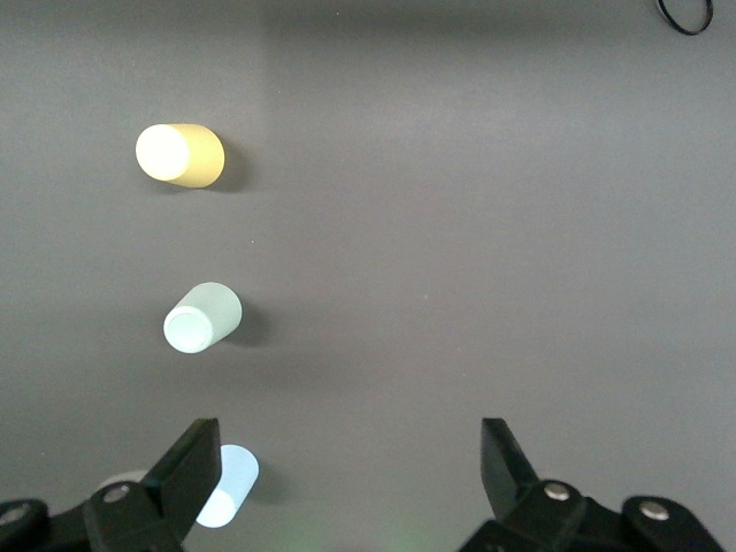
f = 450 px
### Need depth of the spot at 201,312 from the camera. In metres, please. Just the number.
0.491

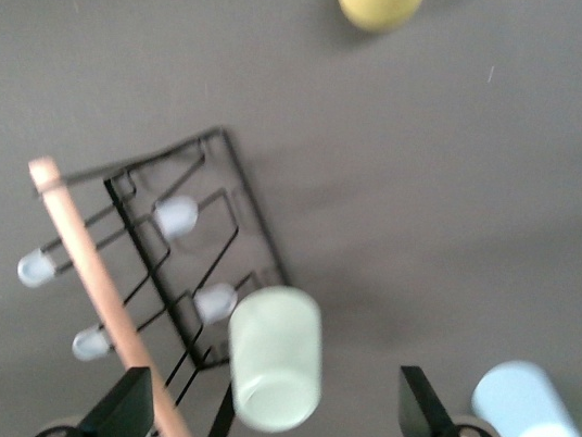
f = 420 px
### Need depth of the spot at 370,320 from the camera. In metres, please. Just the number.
0.431

